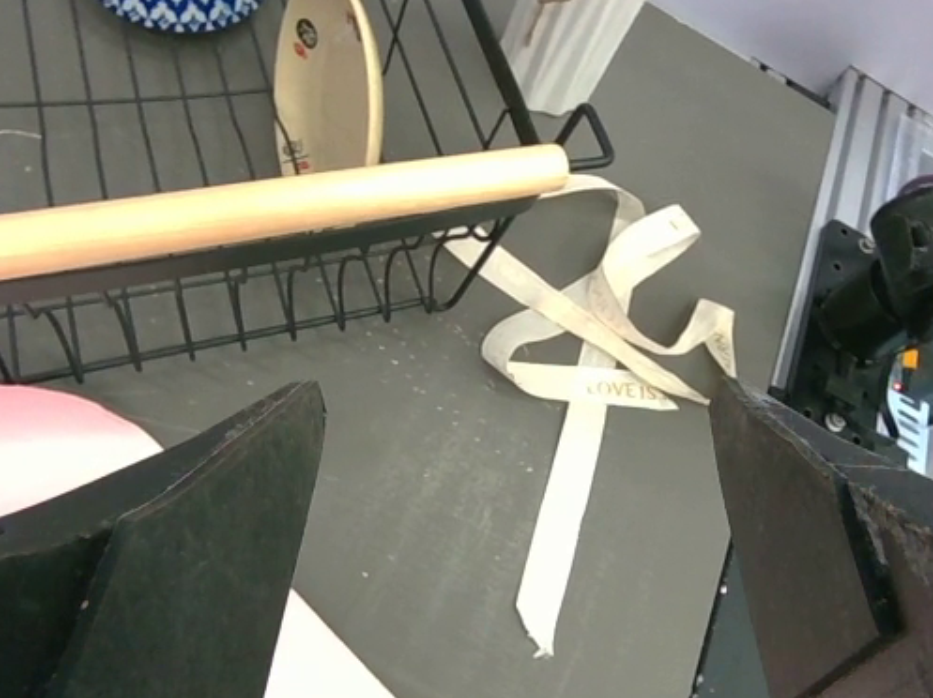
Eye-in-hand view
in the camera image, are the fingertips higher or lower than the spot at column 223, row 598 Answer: In the camera image, the fingertips appear higher than the spot at column 223, row 598.
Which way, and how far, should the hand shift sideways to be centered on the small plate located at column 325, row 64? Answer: Something like 11.0 centimeters left.
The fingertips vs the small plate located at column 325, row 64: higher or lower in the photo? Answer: In the photo, the fingertips appear lower than the small plate located at column 325, row 64.
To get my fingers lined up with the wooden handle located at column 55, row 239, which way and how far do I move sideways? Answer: 13.2 centimeters left, roughly.
